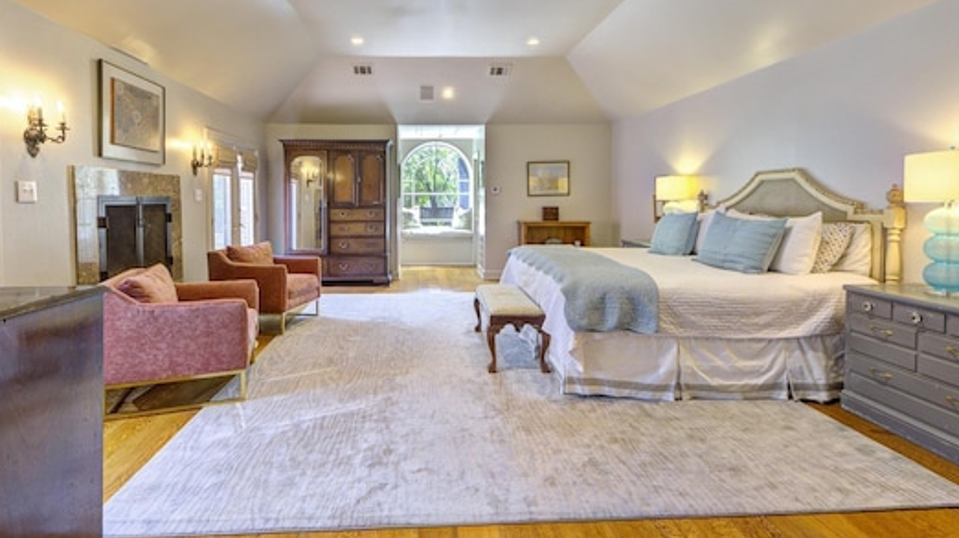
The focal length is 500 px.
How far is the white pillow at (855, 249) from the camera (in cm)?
333.4
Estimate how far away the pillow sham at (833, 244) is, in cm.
339.5
